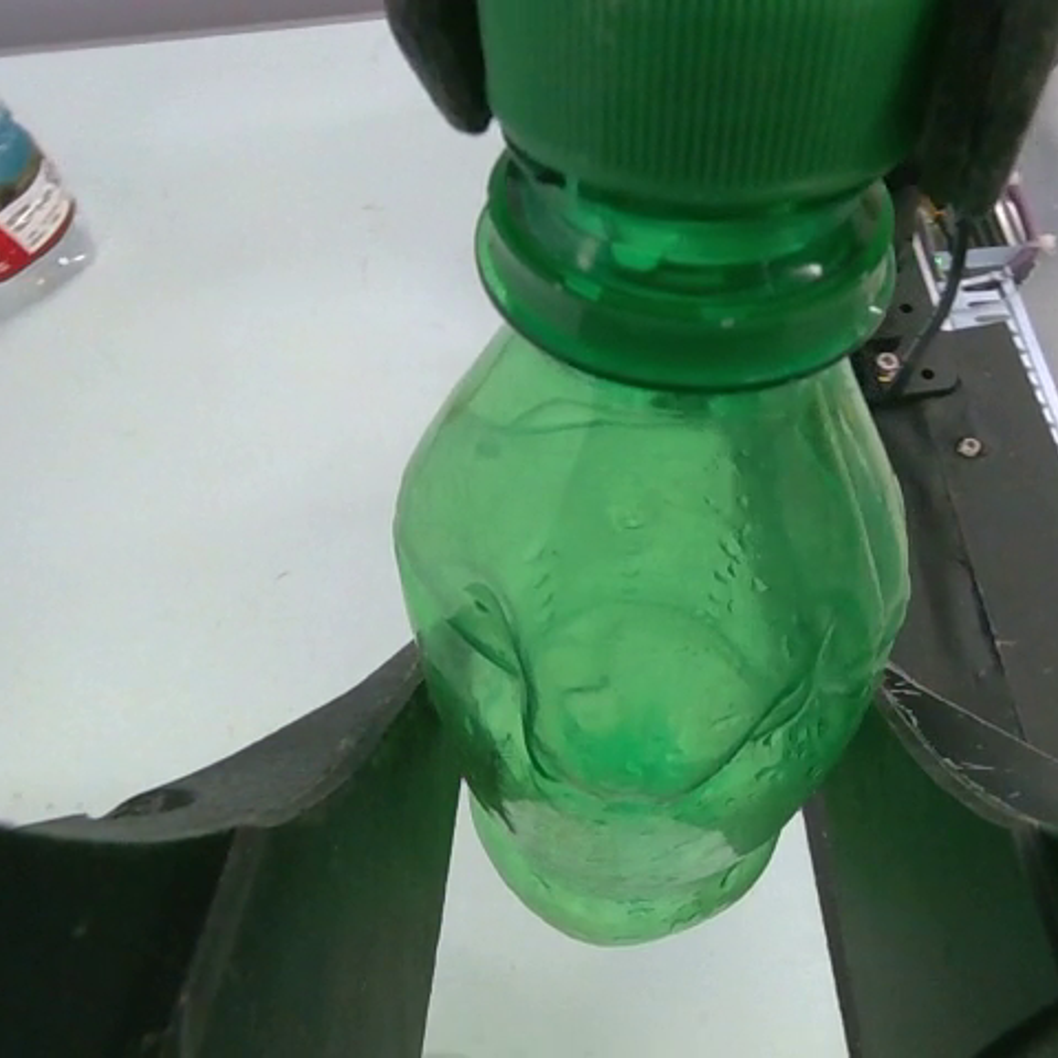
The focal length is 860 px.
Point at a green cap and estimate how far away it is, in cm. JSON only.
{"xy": [715, 104], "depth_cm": 5.3}
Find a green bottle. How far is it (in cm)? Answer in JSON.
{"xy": [651, 527], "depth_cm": 8.2}
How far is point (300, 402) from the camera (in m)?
0.424
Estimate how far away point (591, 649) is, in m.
0.086
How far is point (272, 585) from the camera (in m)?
0.382
